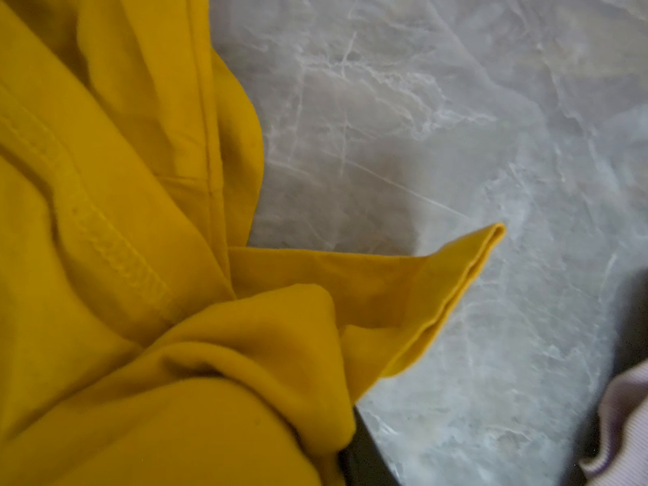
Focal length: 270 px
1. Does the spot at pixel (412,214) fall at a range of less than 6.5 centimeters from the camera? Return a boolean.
false
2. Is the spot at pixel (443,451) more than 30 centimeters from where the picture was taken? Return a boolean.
false
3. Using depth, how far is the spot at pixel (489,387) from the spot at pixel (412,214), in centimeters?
9.0 centimeters
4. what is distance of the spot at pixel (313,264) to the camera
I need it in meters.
0.110 meters
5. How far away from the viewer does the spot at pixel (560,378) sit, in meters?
0.155 meters
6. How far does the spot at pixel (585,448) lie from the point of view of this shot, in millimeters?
160 millimeters
